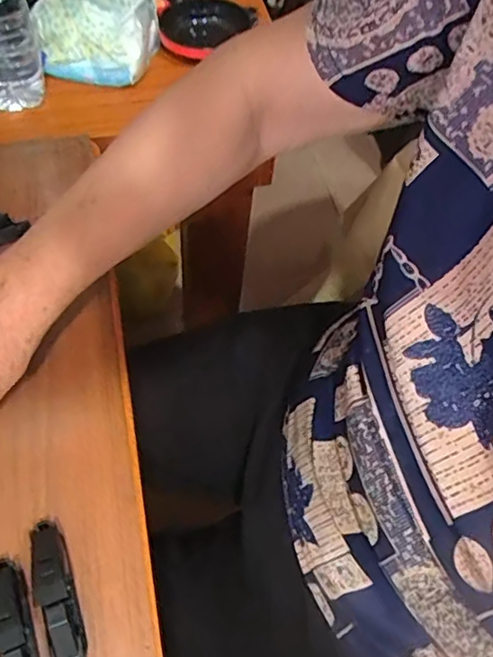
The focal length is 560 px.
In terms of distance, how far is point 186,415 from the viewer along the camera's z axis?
0.48 m

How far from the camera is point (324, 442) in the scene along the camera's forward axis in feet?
1.24

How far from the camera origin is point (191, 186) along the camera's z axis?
13.76 inches

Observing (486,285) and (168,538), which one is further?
(168,538)

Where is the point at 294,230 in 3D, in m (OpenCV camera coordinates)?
(0.113, -0.232, 1.319)

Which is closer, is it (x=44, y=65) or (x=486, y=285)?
(x=486, y=285)

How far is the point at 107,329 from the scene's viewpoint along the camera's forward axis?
402 millimetres

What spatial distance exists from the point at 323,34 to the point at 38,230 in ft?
0.64

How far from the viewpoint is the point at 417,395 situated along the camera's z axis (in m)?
0.30

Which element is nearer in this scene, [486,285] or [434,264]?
[486,285]

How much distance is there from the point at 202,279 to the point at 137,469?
0.58m

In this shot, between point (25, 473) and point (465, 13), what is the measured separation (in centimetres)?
34.4

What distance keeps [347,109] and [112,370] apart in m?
0.23

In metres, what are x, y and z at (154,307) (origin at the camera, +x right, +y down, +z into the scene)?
(-0.185, -0.042, 1.106)

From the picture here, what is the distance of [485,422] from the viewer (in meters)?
0.27

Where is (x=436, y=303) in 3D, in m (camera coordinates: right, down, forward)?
(0.098, -0.013, 0.293)

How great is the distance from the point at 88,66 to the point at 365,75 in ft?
1.15

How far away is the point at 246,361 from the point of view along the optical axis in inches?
20.22

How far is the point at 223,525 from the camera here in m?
0.56

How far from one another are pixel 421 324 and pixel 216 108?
0.573 ft

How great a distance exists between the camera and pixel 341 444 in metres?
0.36

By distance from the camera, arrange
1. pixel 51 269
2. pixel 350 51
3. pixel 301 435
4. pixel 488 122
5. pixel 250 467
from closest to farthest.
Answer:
pixel 488 122, pixel 350 51, pixel 51 269, pixel 301 435, pixel 250 467

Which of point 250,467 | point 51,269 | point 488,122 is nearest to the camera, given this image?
point 488,122
